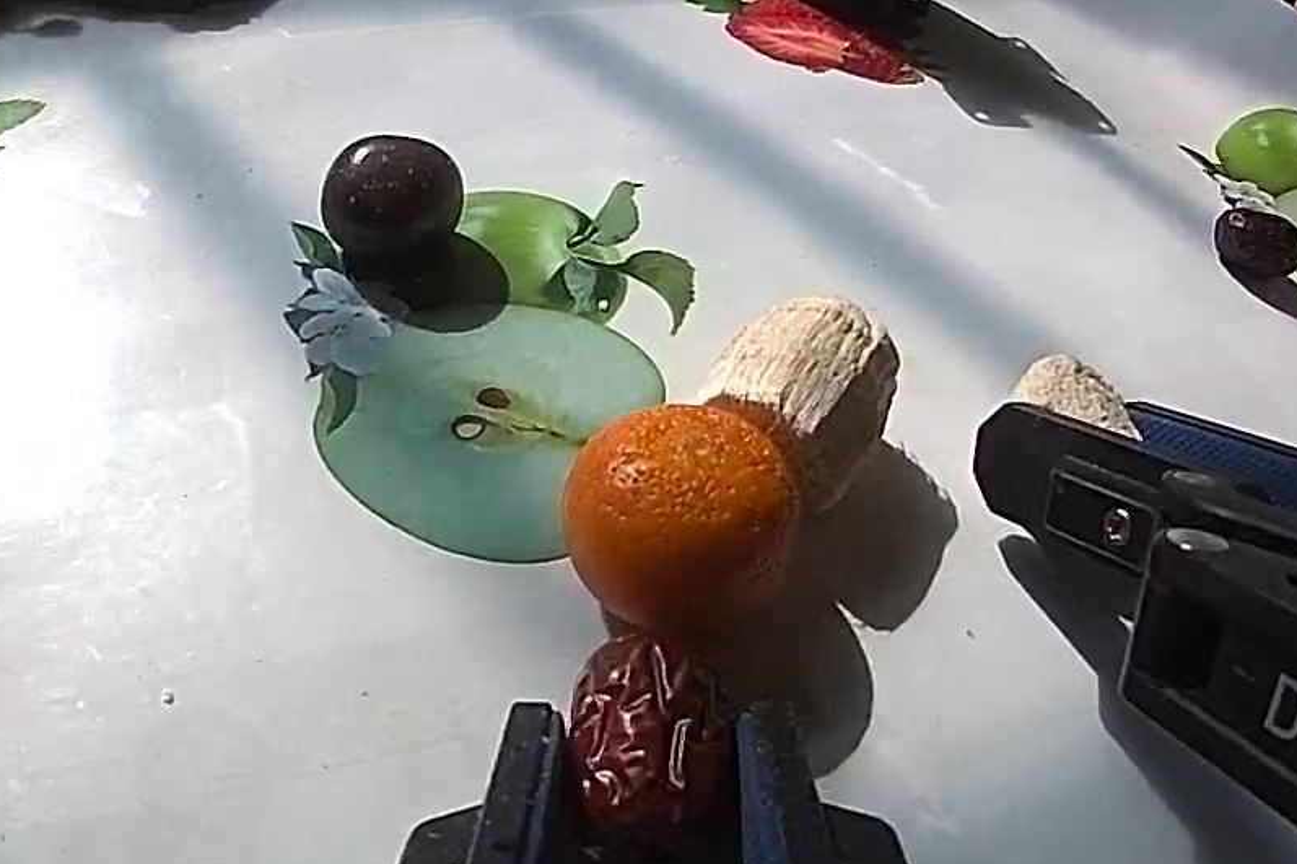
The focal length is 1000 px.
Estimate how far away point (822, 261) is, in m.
0.201
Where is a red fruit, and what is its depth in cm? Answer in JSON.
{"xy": [778, 23], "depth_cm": 27.4}
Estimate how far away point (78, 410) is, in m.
0.148
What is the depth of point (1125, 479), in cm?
12.6
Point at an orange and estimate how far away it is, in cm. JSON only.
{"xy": [677, 500], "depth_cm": 12.6}
